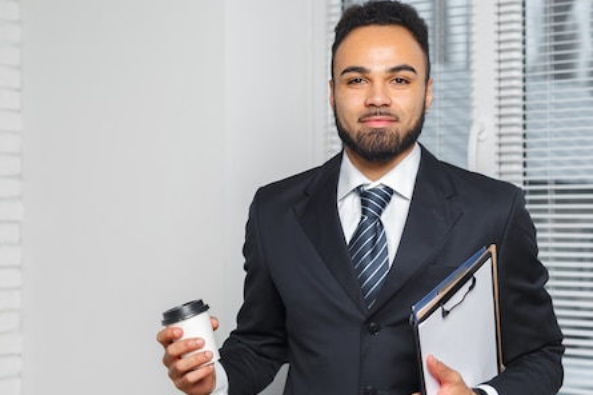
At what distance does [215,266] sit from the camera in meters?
2.81

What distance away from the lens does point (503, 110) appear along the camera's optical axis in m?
2.74

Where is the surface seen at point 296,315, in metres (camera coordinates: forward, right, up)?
(2.07, 0.00, -0.24)

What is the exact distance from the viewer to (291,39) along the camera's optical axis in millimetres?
3014

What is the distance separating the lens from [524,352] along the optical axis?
80.2 inches

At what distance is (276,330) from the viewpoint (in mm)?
2234

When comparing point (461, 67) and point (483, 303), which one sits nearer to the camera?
point (483, 303)

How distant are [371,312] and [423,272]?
12 centimetres

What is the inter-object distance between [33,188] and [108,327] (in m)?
0.55

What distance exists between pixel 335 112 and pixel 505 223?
405mm

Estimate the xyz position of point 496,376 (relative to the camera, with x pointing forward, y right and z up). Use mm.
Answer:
(1953, 375, -336)

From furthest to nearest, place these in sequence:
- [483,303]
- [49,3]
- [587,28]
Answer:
1. [49,3]
2. [587,28]
3. [483,303]

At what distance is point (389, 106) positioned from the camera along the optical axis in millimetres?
2013

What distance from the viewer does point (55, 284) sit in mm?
3240

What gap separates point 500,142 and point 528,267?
2.51 feet

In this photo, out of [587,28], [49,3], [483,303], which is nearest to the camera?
[483,303]

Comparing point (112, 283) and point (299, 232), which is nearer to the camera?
point (299, 232)

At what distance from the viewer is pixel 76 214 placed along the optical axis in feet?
10.5

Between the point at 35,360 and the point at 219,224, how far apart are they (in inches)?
35.8

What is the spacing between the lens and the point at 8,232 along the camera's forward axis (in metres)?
3.31

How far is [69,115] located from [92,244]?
0.41 metres

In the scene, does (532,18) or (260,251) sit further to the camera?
(532,18)

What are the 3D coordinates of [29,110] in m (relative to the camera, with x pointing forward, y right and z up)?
(3.33, -0.86, 0.28)
